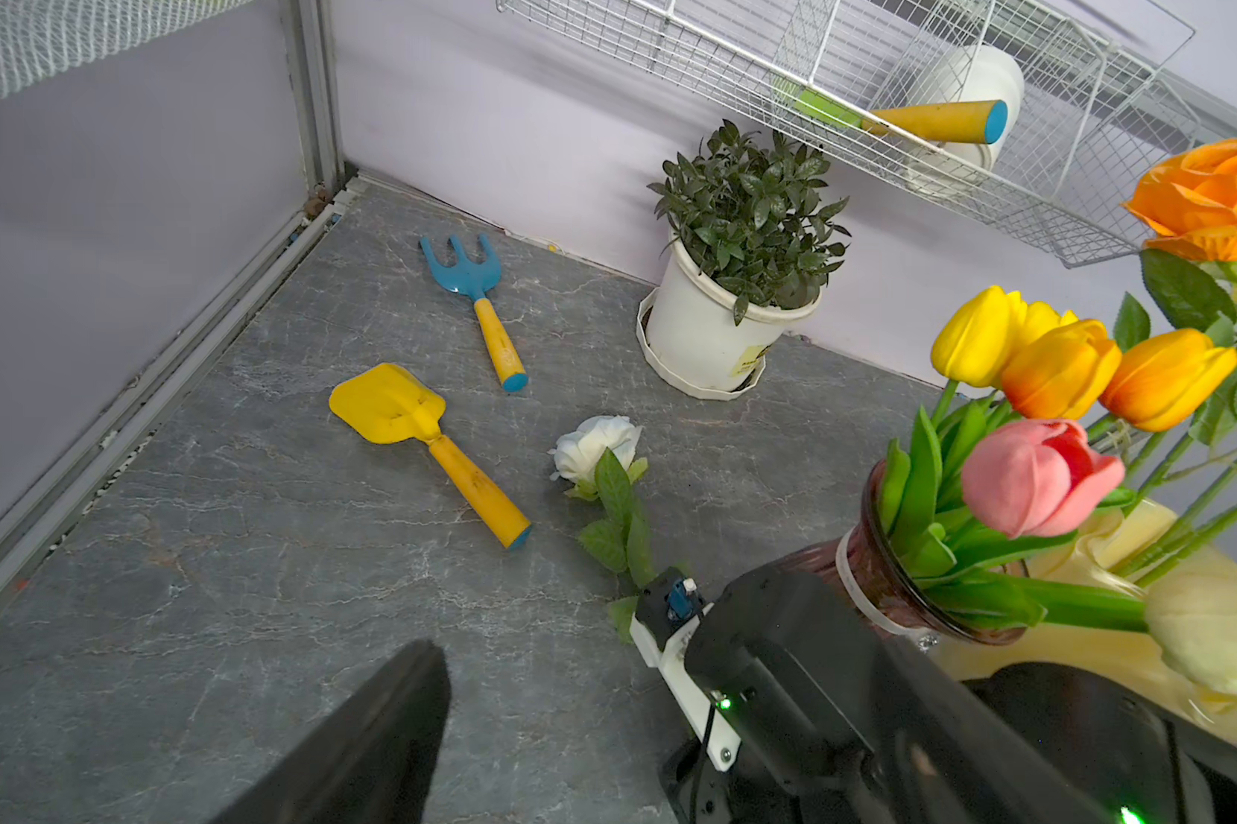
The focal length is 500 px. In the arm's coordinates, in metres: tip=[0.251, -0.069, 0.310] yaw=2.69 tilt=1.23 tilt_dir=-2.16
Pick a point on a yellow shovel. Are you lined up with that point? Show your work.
Yellow shovel: at (393, 410)
Where the gripper would land if lowered straight down: (478, 801)
Gap right in the picture ≈ -0.122 m
Gap up in the picture ≈ 0.229 m
Picture right, in the arm's axes = (cos(yaw), sin(yaw)) = (cos(2.69), sin(2.69)) = (-0.900, 0.436)
Picture up, in the arm's axes = (-sin(yaw), cos(yaw)) = (-0.436, -0.900)
Move = gap right × picture right + gap up × picture up = -0.122 × (-0.900, 0.436) + 0.229 × (-0.436, -0.900) = (0.010, -0.259) m
New position = tip + move = (0.251, -0.069) + (0.010, -0.259) = (0.261, -0.328) m
Length of the move = √(0.010² + (-0.259)²) = 0.259 m
Lined up (within 0.02 m)? 0.259 ≥ 0.02, so no
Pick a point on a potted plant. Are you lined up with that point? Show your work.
Potted plant: at (755, 255)
Where the gripper would land if lowered straight down: (478, 801)
Gap right in the picture ≈ 0.154 m
Gap up in the picture ≈ 0.375 m
Picture right, in the arm's axes = (cos(yaw), sin(yaw)) = (cos(2.69), sin(2.69)) = (-0.900, 0.436)
Picture up, in the arm's axes = (-sin(yaw), cos(yaw)) = (-0.436, -0.900)
Move = gap right × picture right + gap up × picture up = 0.154 × (-0.900, 0.436) + 0.375 × (-0.436, -0.900) = (-0.302, -0.270) m
New position = tip + move = (0.251, -0.069) + (-0.302, -0.270) = (-0.051, -0.339) m
Length of the move = √((-0.302)² + (-0.270)²) = 0.405 m
Lined up (within 0.02 m)? 0.405 ≥ 0.02, so no
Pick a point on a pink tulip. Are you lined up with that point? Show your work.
Pink tulip: at (1039, 478)
Where the gripper would land if lowered straight down: (478, 801)
Gap right in the picture ≈ 0.130 m
Gap up in the picture ≈ 0.061 m
Picture right, in the arm's axes = (cos(yaw), sin(yaw)) = (cos(2.69), sin(2.69)) = (-0.900, 0.436)
Picture up, in the arm's axes = (-sin(yaw), cos(yaw)) = (-0.436, -0.900)
Move = gap right × picture right + gap up × picture up = 0.130 × (-0.900, 0.436) + 0.061 × (-0.436, -0.900) = (-0.144, 0.002) m
New position = tip + move = (0.251, -0.069) + (-0.144, 0.002) = (0.107, -0.067) m
Length of the move = √((-0.144)² + 0.002²) = 0.144 m
Lined up (within 0.02 m)? 0.144 ≥ 0.02, so no
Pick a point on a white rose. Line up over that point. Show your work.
White rose: at (606, 432)
Where the gripper would land if lowered straight down: (478, 801)
Gap right in the picture ≈ 0.047 m
Gap up in the picture ≈ 0.225 m
Picture right, in the arm's axes = (cos(yaw), sin(yaw)) = (cos(2.69), sin(2.69)) = (-0.900, 0.436)
Picture up, in the arm's axes = (-sin(yaw), cos(yaw)) = (-0.436, -0.900)
Move = gap right × picture right + gap up × picture up = 0.047 × (-0.900, 0.436) + 0.225 × (-0.436, -0.900) = (-0.140, -0.182) m
New position = tip + move = (0.251, -0.069) + (-0.140, -0.182) = (0.111, -0.251) m
Length of the move = √((-0.140)² + (-0.182)²) = 0.230 m
Already lined up (within 0.02 m)? 0.230 ≥ 0.02, so no
